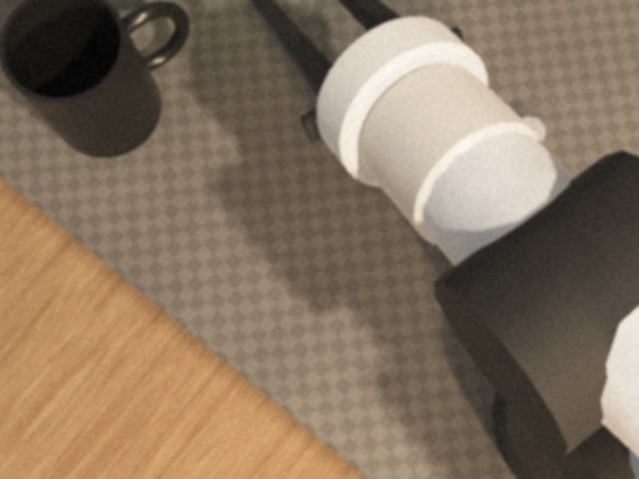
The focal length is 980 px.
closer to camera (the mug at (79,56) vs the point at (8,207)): the mug at (79,56)
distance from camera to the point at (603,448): 42 centimetres
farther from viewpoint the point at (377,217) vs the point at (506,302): the point at (377,217)
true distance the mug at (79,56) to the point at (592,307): 42 centimetres
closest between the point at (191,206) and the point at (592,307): the point at (592,307)
